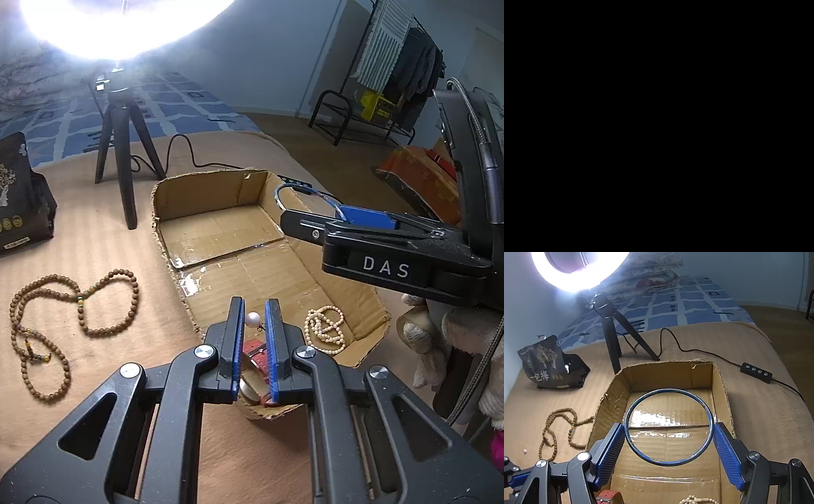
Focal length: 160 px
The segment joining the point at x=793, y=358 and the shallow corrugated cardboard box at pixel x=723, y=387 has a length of 93cm.
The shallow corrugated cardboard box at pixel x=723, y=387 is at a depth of 20cm.
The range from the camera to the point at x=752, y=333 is 39cm.
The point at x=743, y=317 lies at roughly 48cm from the camera.
